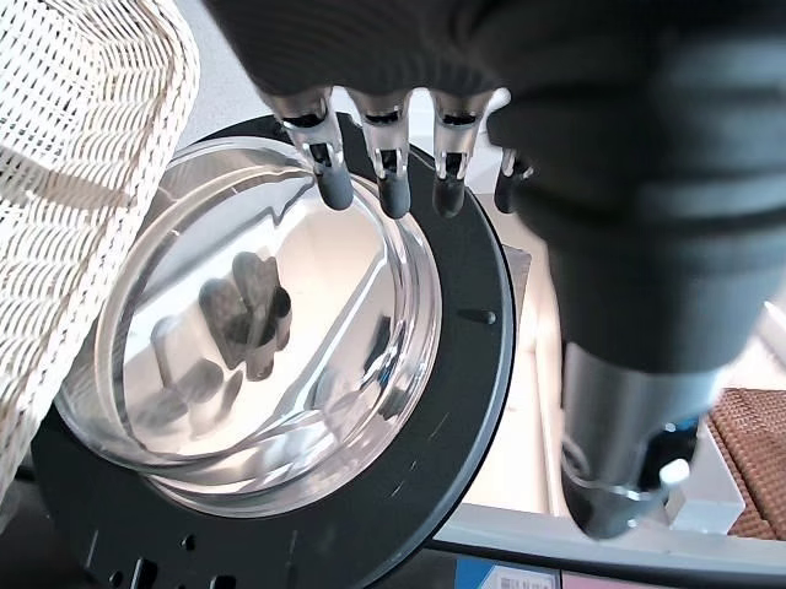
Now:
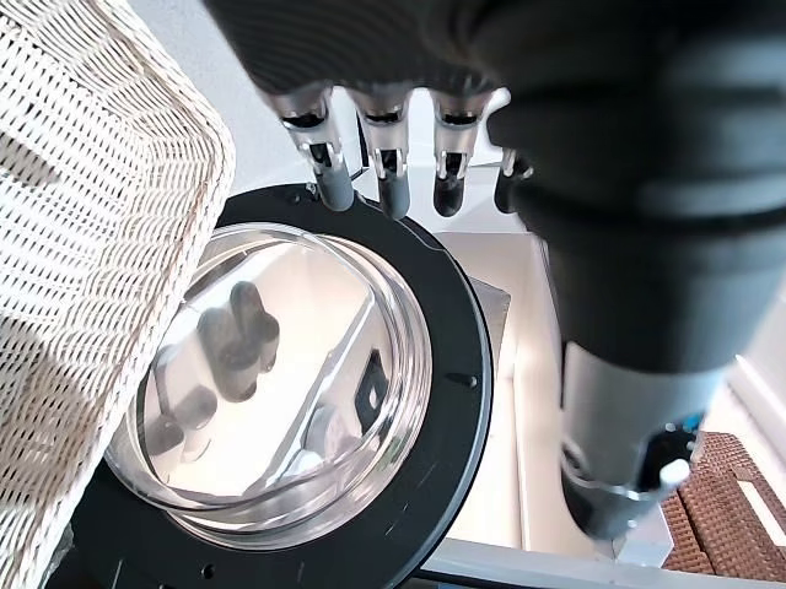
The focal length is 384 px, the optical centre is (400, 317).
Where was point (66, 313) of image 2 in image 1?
[8, 243]
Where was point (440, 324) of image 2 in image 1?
[450, 257]
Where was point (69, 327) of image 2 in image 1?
[11, 257]
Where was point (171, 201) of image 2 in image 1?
[126, 115]
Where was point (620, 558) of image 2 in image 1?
[676, 524]
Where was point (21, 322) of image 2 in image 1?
out of view
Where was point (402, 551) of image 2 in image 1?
[411, 517]
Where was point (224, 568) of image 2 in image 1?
[206, 538]
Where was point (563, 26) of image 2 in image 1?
on the gripper
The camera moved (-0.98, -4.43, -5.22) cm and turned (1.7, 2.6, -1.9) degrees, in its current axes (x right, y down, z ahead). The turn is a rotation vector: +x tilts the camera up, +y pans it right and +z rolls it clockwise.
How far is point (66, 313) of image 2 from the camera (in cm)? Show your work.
In image 1: (8, 243)
Lens distortion: small
With the camera's turn undone = (8, 243) rotated by (-1.7, -2.6, 1.9) degrees = (-24, 238)
Parallax in x = -24 − 66 = -90 px
Pixels from centre = -24 − 400 = -424 px
Depth = (focal length × move right − pixels from centre × move ahead) ÷ parallax = (384 × (-0.98) − (-424) × (-5.22)) ÷ (-90) = (-376.32 − 2213.28) ÷ (-90) = -2589.6 ÷ (-90) = 28.8 cm
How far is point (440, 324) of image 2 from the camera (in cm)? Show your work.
In image 1: (450, 257)
Lens distortion: small
With the camera's turn undone = (450, 257) rotated by (-1.7, -2.6, 1.9) degrees = (434, 270)
Parallax in y = 270 − 324 = -54 px
Pixels from centre = 270 − 317 = -47 px
Depth = (focal length × move down − pixels from centre × move ahead) ÷ parallax = (384 × (-4.43) − (-47) × (-5.22)) ÷ (-54) = (-1701.12 − 245.34) ÷ (-54) = -1946.46 ÷ (-54) = 36.0 cm
